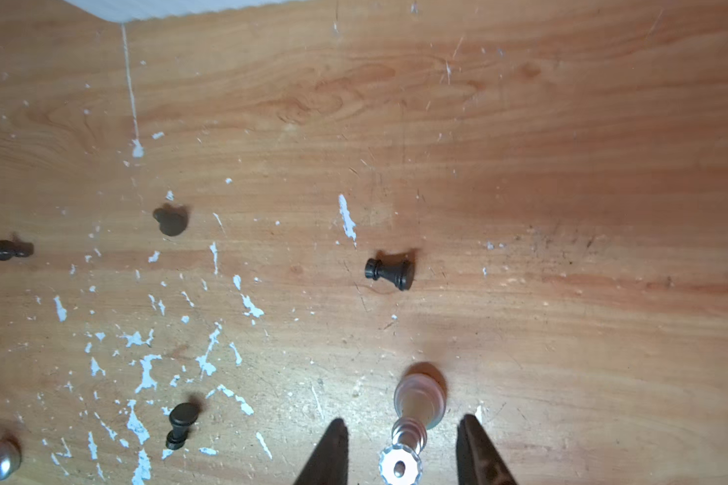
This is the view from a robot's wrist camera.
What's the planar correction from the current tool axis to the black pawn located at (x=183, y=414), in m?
left 0.156 m; down 0.114 m
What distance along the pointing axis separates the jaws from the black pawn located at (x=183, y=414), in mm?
94 mm
